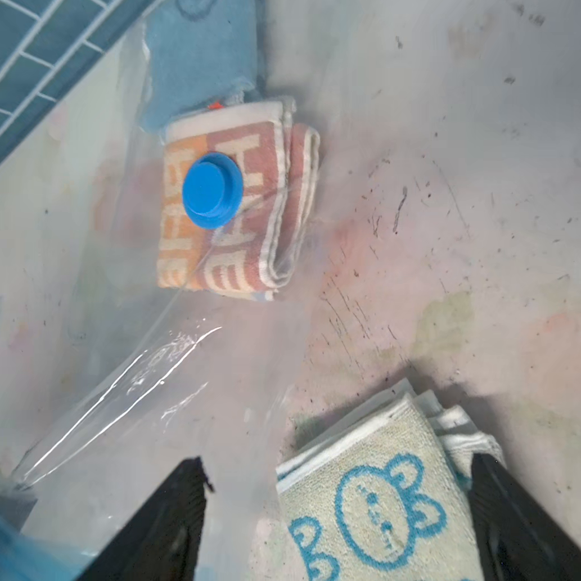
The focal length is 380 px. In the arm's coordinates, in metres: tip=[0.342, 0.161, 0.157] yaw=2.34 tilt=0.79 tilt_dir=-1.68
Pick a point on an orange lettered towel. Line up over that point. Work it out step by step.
Orange lettered towel: pixel (227, 233)
Going straight down, the gripper lands at: (468, 377)
Error right in the image ≈ -0.164 m
Error up in the image ≈ 0.088 m
Image right, in the arm's axes = (cos(yaw), sin(yaw)) = (cos(2.34), sin(2.34)) = (-0.696, 0.718)
Image up, in the arm's axes = (-sin(yaw), cos(yaw)) = (-0.718, -0.696)
Move = error right * image right + error up * image up = -0.164 * (-0.696, 0.718) + 0.088 * (-0.718, -0.696) = (0.051, -0.179) m
Target = tip + move = (0.342, 0.161) + (0.051, -0.179) = (0.393, -0.018) m
Distance to move = sqrt(0.051^2 + (-0.179)^2) = 0.186 m
Already lined up (within 0.02 m)? 0.186 >= 0.02, so no
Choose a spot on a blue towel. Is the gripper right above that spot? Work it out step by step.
Blue towel: pixel (199, 53)
Going straight down, the gripper lands at: (468, 377)
Error right in the image ≈ -0.205 m
Error up in the image ≈ 0.237 m
Image right, in the arm's axes = (cos(yaw), sin(yaw)) = (cos(2.34), sin(2.34)) = (-0.696, 0.718)
Image up, in the arm's axes = (-sin(yaw), cos(yaw)) = (-0.718, -0.696)
Move = error right * image right + error up * image up = -0.205 * (-0.696, 0.718) + 0.237 * (-0.718, -0.696) = (-0.027, -0.312) m
Target = tip + move = (0.342, 0.161) + (-0.027, -0.312) = (0.315, -0.151) m
Distance to move = sqrt((-0.027)^2 + (-0.312)^2) = 0.313 m
Lined up (within 0.02 m)? 0.313 >= 0.02, so no
